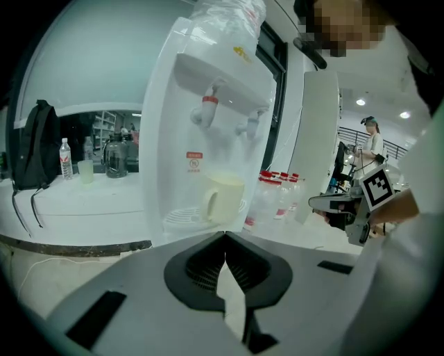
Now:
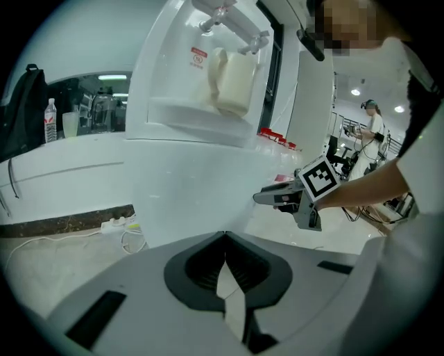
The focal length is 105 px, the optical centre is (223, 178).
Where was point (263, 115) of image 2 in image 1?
[268, 144]
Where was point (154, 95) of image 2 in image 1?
[165, 220]
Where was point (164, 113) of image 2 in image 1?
[175, 230]
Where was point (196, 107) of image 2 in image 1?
[196, 227]
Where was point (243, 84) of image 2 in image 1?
[231, 208]
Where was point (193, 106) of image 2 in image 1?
[194, 227]
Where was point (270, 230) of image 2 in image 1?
hidden
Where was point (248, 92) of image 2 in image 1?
[235, 210]
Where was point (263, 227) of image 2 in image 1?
hidden
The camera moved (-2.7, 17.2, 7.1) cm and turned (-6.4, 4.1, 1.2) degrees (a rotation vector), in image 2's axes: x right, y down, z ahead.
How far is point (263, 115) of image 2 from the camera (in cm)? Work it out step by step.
In image 1: (268, 144)
Lens distortion: too large to triangulate
Estimated depth ~ 121.9 cm
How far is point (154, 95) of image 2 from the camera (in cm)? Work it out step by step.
In image 1: (165, 220)
Lens distortion: too large to triangulate
Estimated depth ~ 10.3 cm
